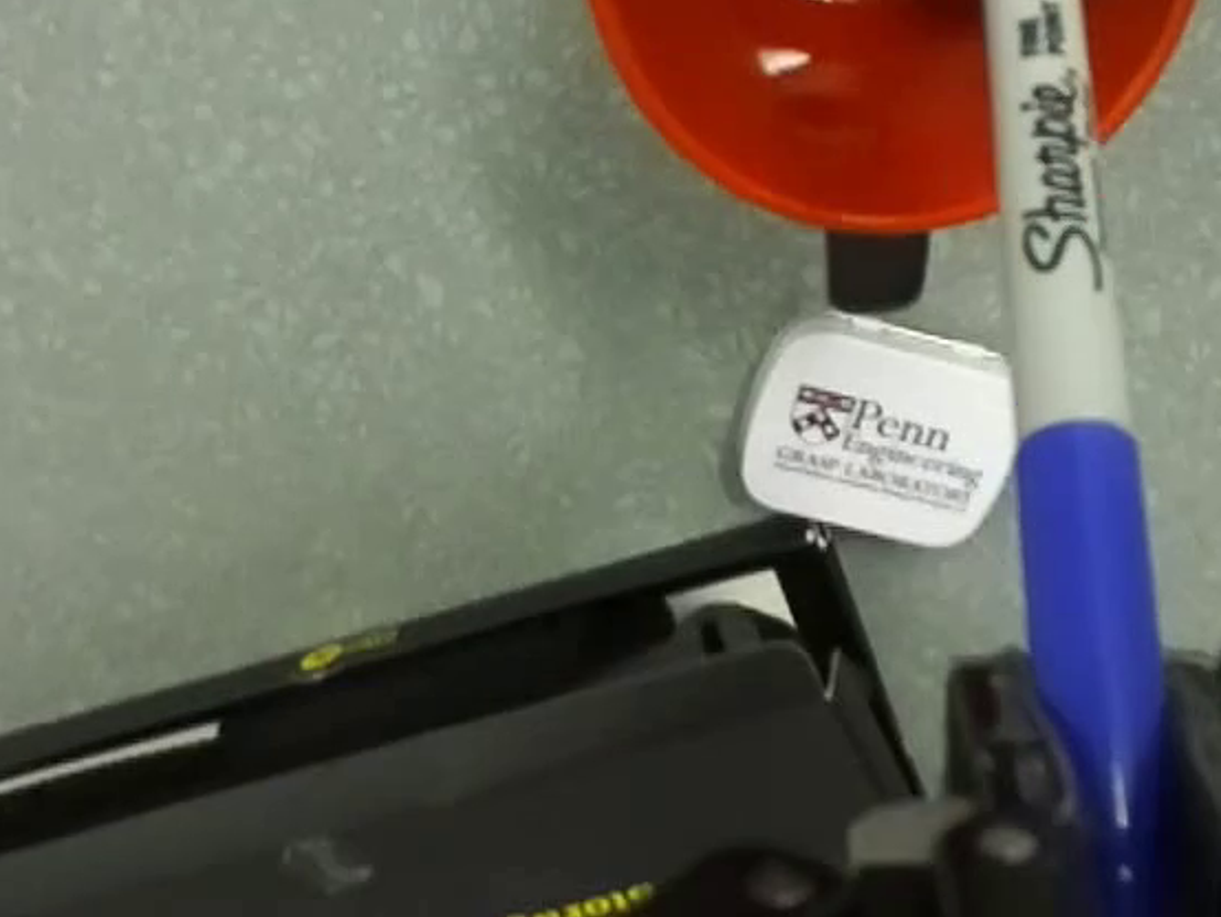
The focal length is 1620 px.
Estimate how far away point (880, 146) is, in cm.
26.9
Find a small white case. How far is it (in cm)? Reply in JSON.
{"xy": [884, 402], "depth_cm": 35.2}
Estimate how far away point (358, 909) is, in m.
0.39
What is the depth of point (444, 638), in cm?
38.8
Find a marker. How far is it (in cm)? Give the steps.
Position in the image: (1081, 461)
Edges: (1014, 385), (1123, 373)
Span in the image = √((1123 - 1014)² + (385 - 373)²) = 110 px
Physical span ≈ 1.2 cm
Depth = focal length · physical span / span in the image = 1620 · 1.2 / 110 = 17.7 cm
